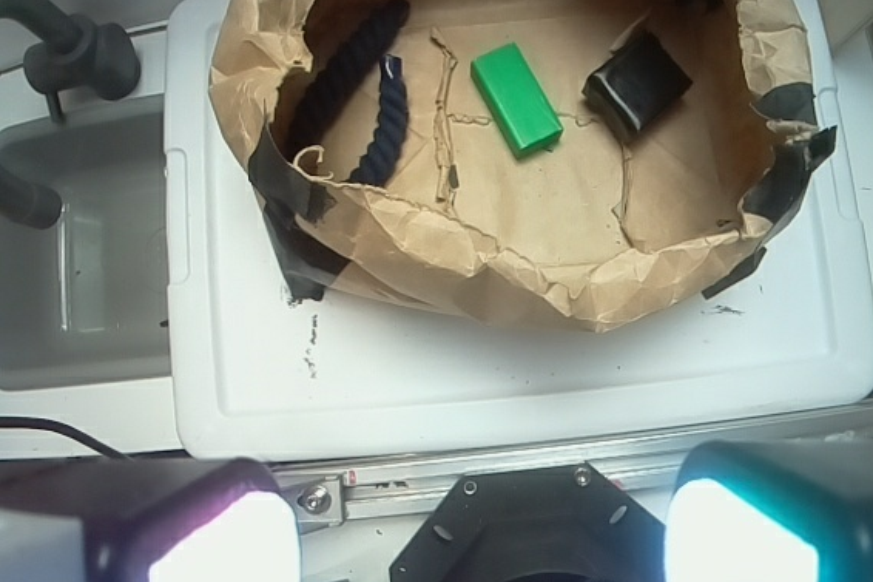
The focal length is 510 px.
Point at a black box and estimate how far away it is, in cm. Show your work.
Pixel: (636, 82)
Endpoints: (601, 116), (668, 56)
Apparent size = √((668 - 601)² + (116 - 56)²) = 90 px
True size ≈ 4.9 cm
Distance from the camera = focal length × true size / apparent size = 510 × 4.9 / 90 = 27.8 cm
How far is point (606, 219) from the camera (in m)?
0.294
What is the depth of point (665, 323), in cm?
28.7
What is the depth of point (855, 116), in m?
0.294
